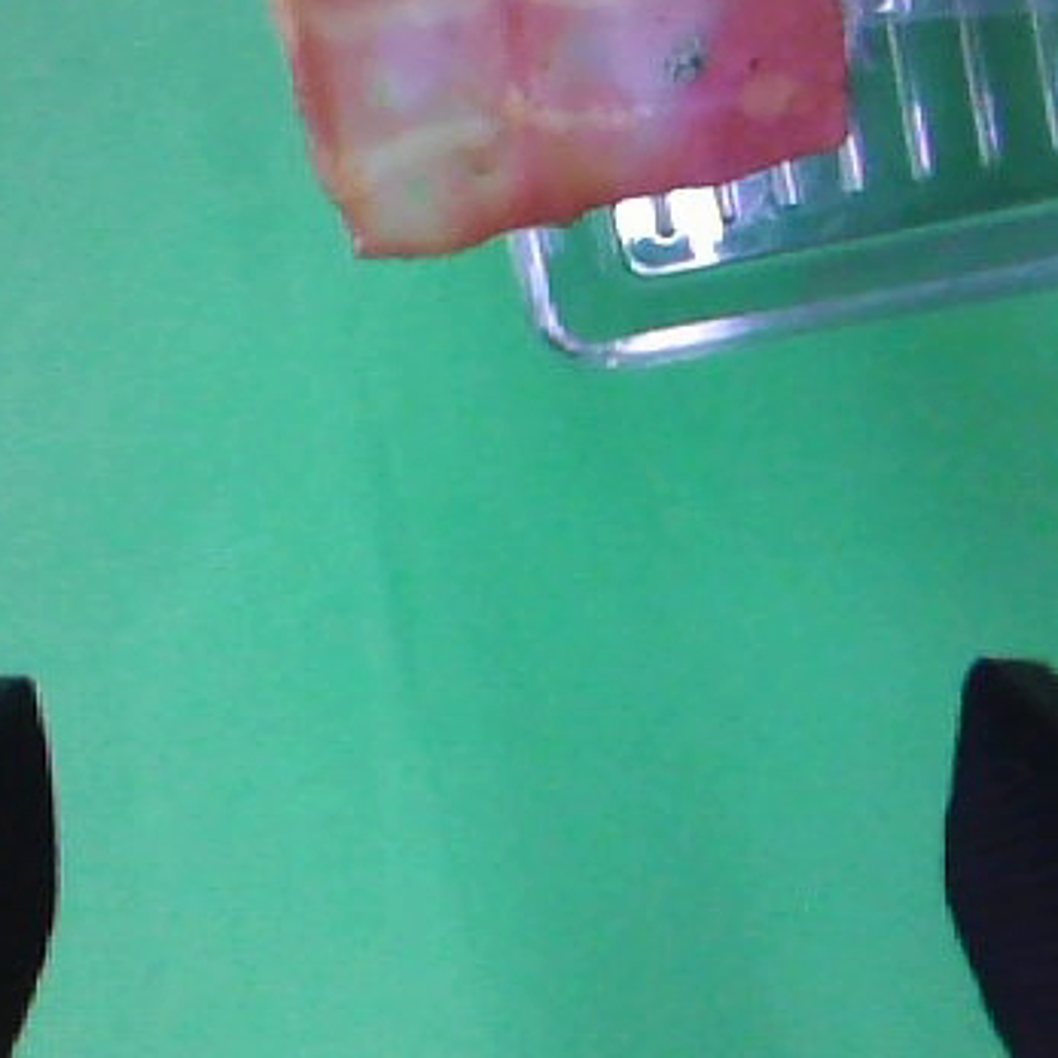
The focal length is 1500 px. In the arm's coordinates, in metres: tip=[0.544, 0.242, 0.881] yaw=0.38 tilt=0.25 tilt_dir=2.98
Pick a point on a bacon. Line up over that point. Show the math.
Bacon: pixel (495, 80)
Spot straight below the gripper: (661, 373)
Error right in the picture ≈ -0.020 m
Error up in the picture ≈ 0.051 m
Picture right, in the arm's axes = (cos(yaw), sin(yaw)) = (cos(0.38), sin(0.38)) = (0.929, 0.371)
Picture up, in the arm's axes = (-sin(yaw), cos(yaw)) = (-0.371, 0.929)
Move = error right · picture right + error up · picture up = -0.020 · (0.929, 0.371) + 0.051 · (-0.371, 0.929) = (-0.038, 0.040) m
New position = tip + move = (0.544, 0.242) + (-0.038, 0.040) = (0.506, 0.282) m
Length of the move = √((-0.038)² + 0.040²) = 0.055 m
Lined up to begin with (within 0.02 m)? 0.055 ≥ 0.02, so no
